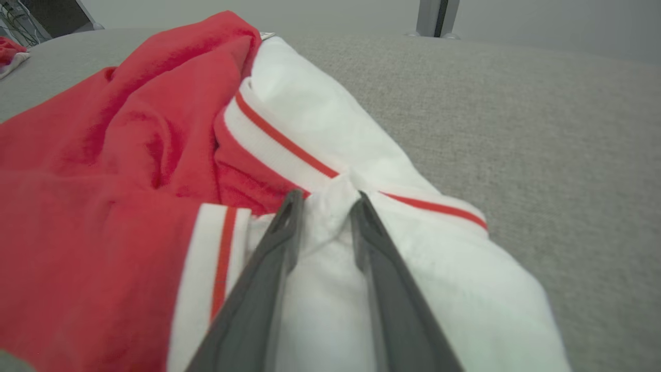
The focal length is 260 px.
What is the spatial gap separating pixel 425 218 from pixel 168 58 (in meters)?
0.186

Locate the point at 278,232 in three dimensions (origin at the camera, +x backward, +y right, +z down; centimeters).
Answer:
(-7.8, -1.6, 1.5)

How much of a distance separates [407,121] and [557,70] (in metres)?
0.127

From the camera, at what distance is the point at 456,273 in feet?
0.235

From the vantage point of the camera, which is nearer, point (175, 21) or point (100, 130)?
point (100, 130)

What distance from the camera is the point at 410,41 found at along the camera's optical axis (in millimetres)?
212

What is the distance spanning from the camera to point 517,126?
13.2 centimetres

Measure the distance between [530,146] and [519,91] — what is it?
52mm

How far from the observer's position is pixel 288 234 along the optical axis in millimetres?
78

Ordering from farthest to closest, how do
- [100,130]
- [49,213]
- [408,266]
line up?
[100,130], [49,213], [408,266]

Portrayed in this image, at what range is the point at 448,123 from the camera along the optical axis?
5.37 inches

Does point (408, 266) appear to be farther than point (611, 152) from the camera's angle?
No

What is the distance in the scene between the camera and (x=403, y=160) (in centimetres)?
10.7

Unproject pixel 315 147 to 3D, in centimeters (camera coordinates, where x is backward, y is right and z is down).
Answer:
(-9.8, -0.6, -1.4)

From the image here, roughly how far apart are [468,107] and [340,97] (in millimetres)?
84

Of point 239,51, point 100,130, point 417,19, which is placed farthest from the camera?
point 417,19

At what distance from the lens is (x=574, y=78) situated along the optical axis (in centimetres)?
16.1

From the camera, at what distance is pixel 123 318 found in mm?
65

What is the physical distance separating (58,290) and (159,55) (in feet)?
0.481

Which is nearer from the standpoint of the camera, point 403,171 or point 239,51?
point 403,171

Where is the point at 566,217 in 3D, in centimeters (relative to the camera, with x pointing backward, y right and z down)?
(-9.8, 9.5, 1.4)

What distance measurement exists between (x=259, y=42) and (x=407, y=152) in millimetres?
145

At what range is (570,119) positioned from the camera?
0.133 m
